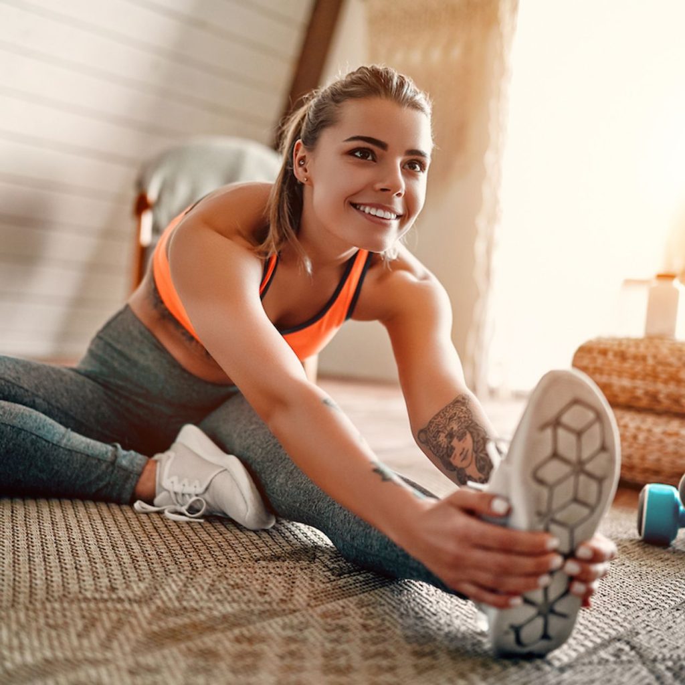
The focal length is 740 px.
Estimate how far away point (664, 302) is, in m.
1.825
